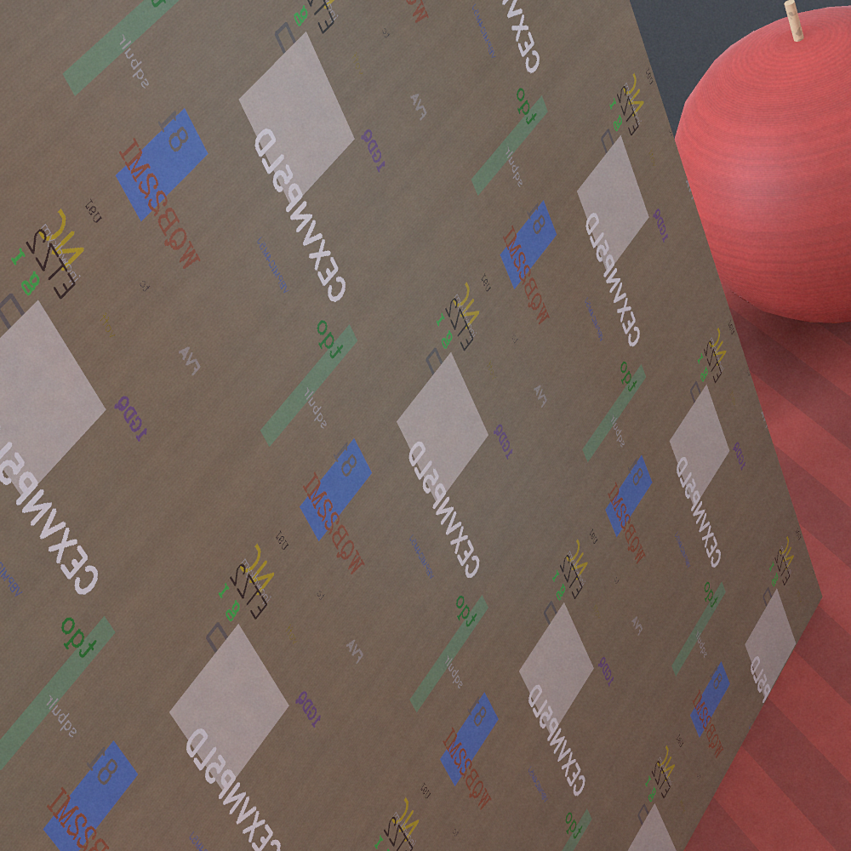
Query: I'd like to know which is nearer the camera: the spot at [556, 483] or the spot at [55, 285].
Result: spot at [55, 285]
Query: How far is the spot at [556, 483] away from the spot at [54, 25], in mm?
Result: 130
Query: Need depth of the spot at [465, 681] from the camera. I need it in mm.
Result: 291
